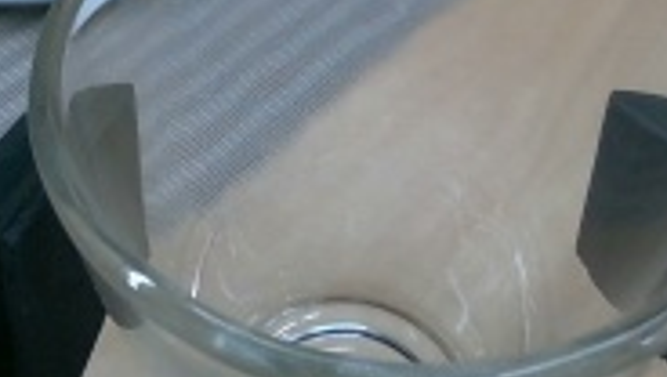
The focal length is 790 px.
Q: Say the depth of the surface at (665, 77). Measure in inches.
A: 4 inches
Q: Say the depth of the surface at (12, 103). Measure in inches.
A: 10 inches
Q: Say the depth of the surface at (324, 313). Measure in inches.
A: 7 inches
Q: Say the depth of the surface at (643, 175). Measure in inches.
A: 4 inches
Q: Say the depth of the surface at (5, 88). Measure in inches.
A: 10 inches
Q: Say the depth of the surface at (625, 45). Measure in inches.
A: 4 inches
